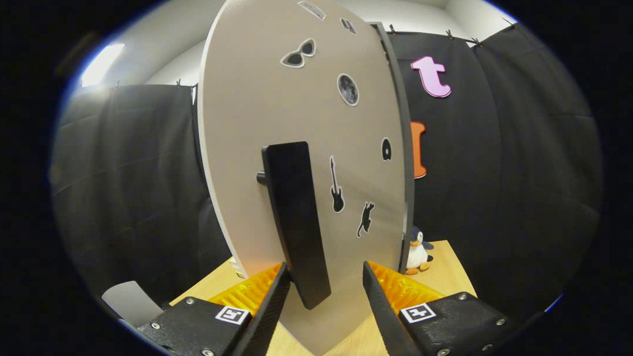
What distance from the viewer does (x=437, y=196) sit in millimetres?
805

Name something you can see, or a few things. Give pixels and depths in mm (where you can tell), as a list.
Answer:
- light wooden tabletop (448, 266): 507 mm
- small penguin toy (417, 254): 591 mm
- shoe cabinet door (272, 114)

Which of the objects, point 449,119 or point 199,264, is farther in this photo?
point 199,264

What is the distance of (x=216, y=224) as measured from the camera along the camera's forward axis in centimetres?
107.6

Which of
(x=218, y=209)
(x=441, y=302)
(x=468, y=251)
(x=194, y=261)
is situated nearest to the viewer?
(x=441, y=302)

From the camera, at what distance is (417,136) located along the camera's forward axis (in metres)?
0.784

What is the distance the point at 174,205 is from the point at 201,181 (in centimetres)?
25.2

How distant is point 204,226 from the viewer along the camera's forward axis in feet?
3.356

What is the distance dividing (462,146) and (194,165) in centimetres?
149.6

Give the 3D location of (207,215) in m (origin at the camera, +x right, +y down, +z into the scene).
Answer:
(-0.691, 0.259, 1.050)

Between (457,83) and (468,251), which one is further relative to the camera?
(468,251)

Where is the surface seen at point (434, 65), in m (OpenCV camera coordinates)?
(0.568, -0.652, 0.642)

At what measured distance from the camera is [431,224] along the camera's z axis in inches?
33.09

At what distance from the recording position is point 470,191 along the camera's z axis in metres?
0.720

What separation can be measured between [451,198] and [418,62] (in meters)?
0.802

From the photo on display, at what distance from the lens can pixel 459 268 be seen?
46.2 centimetres

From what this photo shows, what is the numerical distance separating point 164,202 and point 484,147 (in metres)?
1.751

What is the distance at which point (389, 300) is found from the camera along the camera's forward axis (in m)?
0.075
